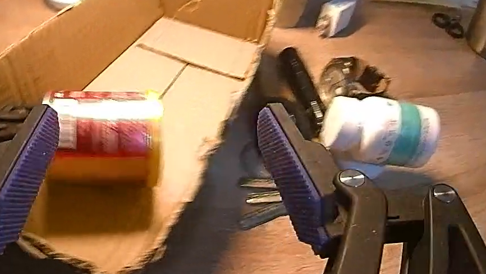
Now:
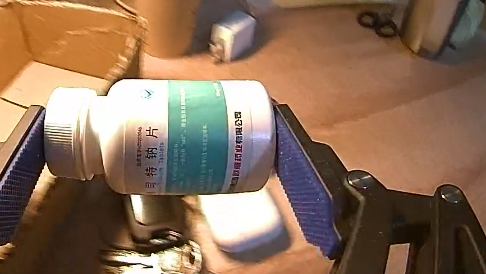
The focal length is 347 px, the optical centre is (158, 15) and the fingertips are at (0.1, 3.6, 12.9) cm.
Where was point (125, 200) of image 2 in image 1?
[258, 135]
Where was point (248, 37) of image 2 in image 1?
[348, 19]
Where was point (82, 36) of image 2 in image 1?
out of view
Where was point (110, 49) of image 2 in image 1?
[247, 11]
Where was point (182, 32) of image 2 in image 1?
[297, 6]
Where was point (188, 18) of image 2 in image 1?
out of view
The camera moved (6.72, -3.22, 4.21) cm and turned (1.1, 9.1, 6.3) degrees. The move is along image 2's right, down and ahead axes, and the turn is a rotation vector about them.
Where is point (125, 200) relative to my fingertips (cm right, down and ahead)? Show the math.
In image 1: (258, 135)
Lens distortion: too large to triangulate
Depth by eye ≈ 18.6 cm
Right of the camera ≈ -1.9 cm
Down from the camera ≈ 11.1 cm
Offset = (right, down, depth) - fingertips = (-1.9, 11.1, 18.6) - (0.1, 3.6, 12.9) = (-2.0, 7.5, 5.7) cm
Is that point where the fingertips would close? no
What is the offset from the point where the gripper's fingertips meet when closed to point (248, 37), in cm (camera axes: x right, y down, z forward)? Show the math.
In image 1: (348, 19)
Lens distortion: too large to triangulate
Depth by eye ≈ 34.3 cm
Right of the camera ≈ 9.2 cm
Down from the camera ≈ 2.3 cm
Offset = (right, down, depth) - fingertips = (9.2, 2.3, 34.3) - (0.1, 3.6, 12.9) = (9.1, -1.3, 21.4) cm
Is that point where the fingertips would close? no
